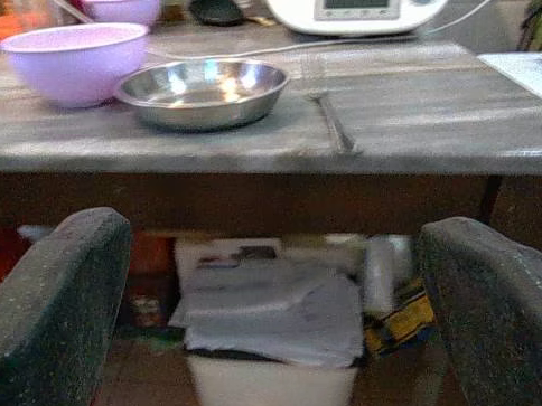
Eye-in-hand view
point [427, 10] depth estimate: 25.9 inches.
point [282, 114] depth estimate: 16.0 inches.
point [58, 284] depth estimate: 2.6 inches.
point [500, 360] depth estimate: 3.0 inches.
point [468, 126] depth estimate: 14.7 inches.
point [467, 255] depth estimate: 3.3 inches.
